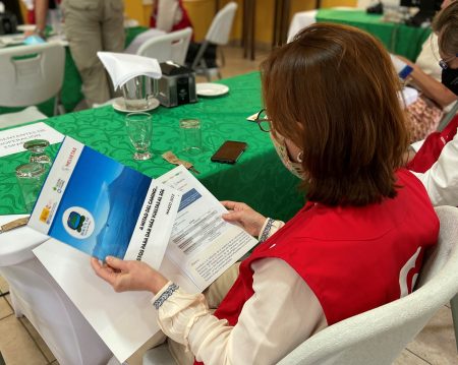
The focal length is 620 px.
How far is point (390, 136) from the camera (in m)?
1.147
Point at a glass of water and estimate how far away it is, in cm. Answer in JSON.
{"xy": [139, 133], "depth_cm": 173.9}
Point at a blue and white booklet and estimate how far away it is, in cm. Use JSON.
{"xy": [104, 206], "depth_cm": 132.3}
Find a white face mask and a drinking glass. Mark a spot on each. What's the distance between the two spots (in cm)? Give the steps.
White face mask: at (286, 158), depth ≈ 129.8 cm
Drinking glass: at (31, 182), depth ≈ 150.1 cm
Offset across the image ≈ 60.5 cm
Depth offset = 150.1 - 129.8 = 20.3 cm
Total distance = sqrt(offset across the image^2 + depth offset^2) = sqrt(60.5^2 + 20.3^2) = 63.8 cm
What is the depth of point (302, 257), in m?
1.083
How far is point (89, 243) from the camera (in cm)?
131.3
